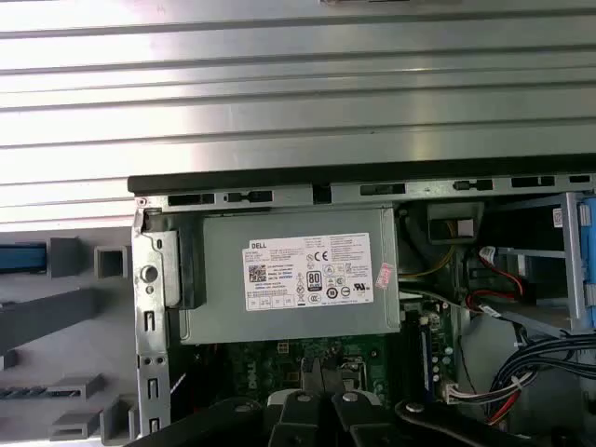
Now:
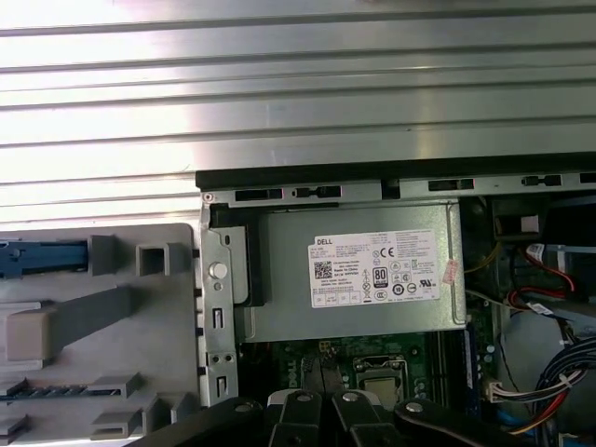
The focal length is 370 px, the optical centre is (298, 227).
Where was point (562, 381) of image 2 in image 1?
[513, 382]
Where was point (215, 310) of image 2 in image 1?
[147, 313]
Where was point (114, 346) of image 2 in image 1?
[76, 348]
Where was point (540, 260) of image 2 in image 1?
[492, 263]
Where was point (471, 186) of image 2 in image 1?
[403, 191]
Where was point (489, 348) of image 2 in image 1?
[447, 350]
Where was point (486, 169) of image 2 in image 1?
[418, 174]
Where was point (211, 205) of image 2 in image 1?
[145, 209]
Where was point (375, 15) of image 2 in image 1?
[338, 19]
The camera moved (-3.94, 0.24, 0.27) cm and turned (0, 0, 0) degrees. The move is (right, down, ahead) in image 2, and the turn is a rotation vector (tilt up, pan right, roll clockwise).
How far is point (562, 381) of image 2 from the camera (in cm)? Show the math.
In image 1: (513, 382)
Lens distortion: small
Without the rotation = (513, 382) rotated by (0, 0, 0) degrees = (513, 382)
Shift in x = 513 - 562 = -49 px
Pixels from centre = 513 - 298 = 215 px
Depth = (focal length * move right - pixels from centre * move ahead) / shift = (370 * (-3.94) - 215 * 0.27) / (-49) = (-1457.8 - 58.05) / (-49) = -1515.85 / (-49) = 30.9 cm
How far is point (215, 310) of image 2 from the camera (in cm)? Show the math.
In image 1: (147, 313)
Lens distortion: small
Without the rotation = (147, 313) rotated by (0, 0, 0) degrees = (147, 313)
Shift in x = 147 - 215 = -68 px
Pixels from centre = 147 - 298 = -151 px
Depth = (focal length * move right - pixels from centre * move ahead) / shift = (370 * (-3.94) - (-151) * 0.27) / (-68) = (-1457.8 - (-40.77)) / (-68) = -1417.03 / (-68) = 20.8 cm
